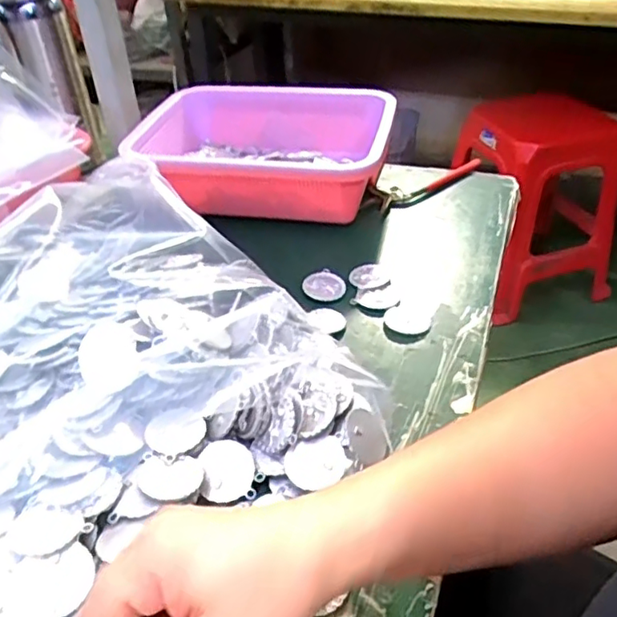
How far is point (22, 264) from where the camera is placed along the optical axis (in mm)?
488

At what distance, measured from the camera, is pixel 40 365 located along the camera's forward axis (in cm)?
40.0

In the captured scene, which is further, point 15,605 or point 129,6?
point 129,6

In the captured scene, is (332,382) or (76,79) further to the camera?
(76,79)

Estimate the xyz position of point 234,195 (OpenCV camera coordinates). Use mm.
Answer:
(-74, -113, 597)

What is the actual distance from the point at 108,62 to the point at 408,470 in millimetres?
542

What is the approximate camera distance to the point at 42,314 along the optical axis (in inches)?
17.55

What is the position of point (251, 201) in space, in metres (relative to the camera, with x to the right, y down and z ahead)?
(-0.058, -0.107, 0.597)

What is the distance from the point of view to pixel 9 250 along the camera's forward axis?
20.51 inches

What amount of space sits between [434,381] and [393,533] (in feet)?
0.692

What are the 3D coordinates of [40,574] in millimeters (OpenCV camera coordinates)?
(-137, 136, 303)

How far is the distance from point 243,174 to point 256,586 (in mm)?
412

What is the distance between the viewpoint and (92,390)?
38.4 centimetres

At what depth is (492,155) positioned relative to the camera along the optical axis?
1.401 m

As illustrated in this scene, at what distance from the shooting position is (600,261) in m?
1.490

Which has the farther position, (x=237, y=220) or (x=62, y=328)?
(x=237, y=220)

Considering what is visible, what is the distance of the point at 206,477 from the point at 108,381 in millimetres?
89

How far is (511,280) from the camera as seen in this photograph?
1476mm

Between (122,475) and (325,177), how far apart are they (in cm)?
31.2

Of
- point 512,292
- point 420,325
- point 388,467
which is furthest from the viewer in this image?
point 512,292

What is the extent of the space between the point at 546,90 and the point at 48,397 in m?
1.592

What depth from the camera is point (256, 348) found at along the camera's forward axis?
407 millimetres

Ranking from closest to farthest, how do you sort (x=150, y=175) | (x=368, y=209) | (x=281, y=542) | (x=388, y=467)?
1. (x=281, y=542)
2. (x=388, y=467)
3. (x=150, y=175)
4. (x=368, y=209)
